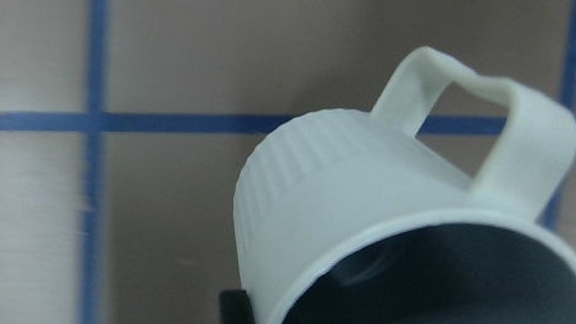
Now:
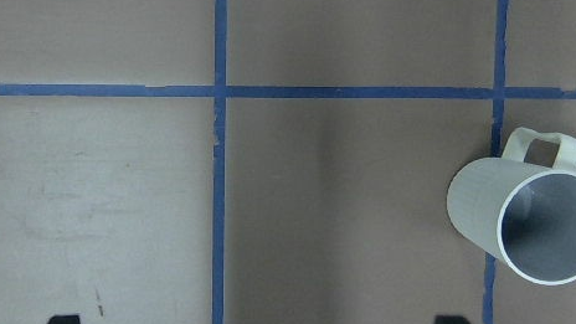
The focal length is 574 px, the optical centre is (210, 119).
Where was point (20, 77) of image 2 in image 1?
out of view
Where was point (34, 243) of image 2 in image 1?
out of view
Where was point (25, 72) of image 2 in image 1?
out of view
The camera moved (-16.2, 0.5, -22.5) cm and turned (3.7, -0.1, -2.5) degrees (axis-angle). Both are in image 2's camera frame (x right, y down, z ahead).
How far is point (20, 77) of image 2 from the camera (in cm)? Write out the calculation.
Match in image 1: out of view, so can't triangulate
Depth by eye ≈ 49.8 cm
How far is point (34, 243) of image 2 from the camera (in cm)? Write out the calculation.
Match in image 1: out of view, so can't triangulate
Depth by eye ≈ 51.1 cm
